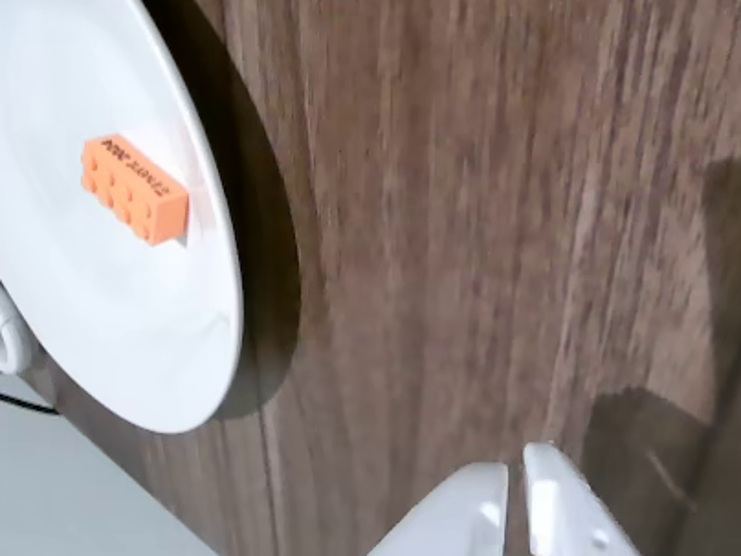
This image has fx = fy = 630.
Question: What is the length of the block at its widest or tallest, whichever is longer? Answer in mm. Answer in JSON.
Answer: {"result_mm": 42}

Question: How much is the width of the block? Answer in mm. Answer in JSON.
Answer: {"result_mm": 20}

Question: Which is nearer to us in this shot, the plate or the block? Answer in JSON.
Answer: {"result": "block"}

